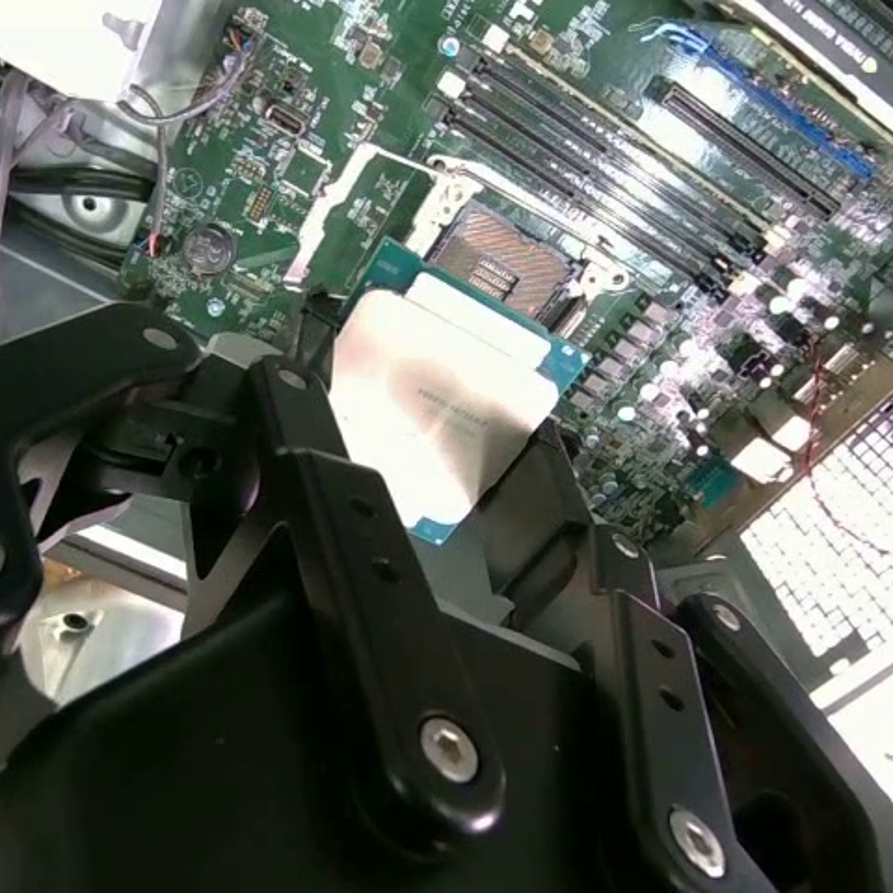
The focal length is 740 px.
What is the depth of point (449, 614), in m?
0.091
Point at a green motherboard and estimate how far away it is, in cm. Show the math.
Position in the image: (652, 177)
Edges: (121, 270), (880, 270)
Size in pixels = 880 - 121 = 759 px
True size: about 32.9 cm
Distance from the camera = focal length * true size / size in pixels = 740 * 32.9 / 759 = 32.1 cm
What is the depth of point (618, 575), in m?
0.114
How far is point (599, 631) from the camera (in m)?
0.100
